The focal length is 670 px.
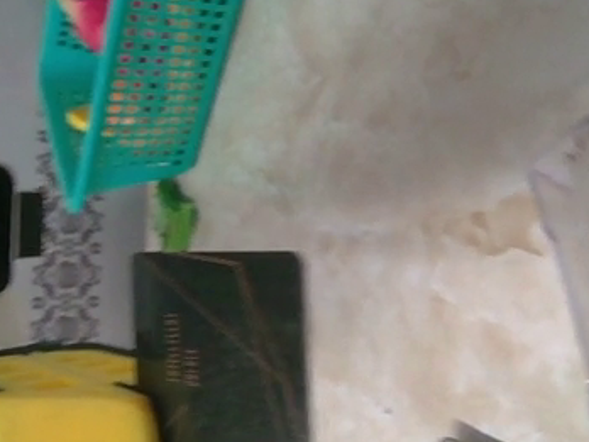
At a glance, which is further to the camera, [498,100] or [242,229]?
[242,229]

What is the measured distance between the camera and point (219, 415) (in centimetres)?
13.2

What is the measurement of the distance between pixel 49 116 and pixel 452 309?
50.6 cm

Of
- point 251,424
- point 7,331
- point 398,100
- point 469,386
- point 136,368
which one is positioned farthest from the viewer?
point 398,100

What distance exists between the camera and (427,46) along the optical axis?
33.7cm

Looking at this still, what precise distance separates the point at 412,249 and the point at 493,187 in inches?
2.50

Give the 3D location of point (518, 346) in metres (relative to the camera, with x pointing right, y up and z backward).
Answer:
(0.096, -0.053, -0.276)

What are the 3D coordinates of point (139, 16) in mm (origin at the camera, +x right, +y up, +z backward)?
(-111, 148, -492)

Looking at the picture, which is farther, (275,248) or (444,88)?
(275,248)

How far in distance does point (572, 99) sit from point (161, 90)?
0.364m

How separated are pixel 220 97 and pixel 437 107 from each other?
0.282 metres

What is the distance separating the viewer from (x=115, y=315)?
778 mm

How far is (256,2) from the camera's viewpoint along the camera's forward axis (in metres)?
0.518

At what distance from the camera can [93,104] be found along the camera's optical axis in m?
0.510

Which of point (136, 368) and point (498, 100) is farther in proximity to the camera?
point (498, 100)

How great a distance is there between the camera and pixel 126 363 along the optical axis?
18.3cm

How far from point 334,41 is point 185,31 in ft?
0.512

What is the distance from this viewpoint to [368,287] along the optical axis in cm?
37.6

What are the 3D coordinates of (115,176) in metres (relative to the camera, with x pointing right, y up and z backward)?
(-0.148, 0.037, -0.573)

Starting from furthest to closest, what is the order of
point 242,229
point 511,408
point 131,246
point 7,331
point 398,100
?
point 131,246
point 242,229
point 398,100
point 511,408
point 7,331

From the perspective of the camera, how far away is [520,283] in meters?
0.278

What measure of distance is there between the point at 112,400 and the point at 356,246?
9.97 inches

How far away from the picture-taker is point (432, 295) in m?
0.327
